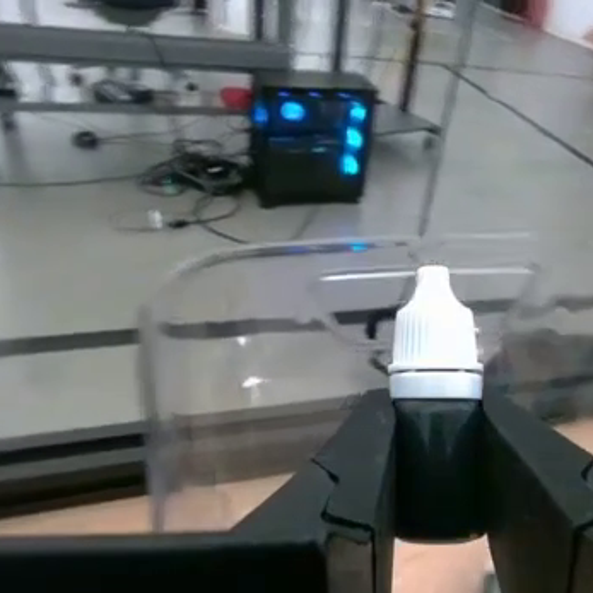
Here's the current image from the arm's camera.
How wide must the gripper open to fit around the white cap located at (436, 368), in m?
0.014 m
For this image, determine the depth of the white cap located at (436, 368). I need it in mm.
96 mm
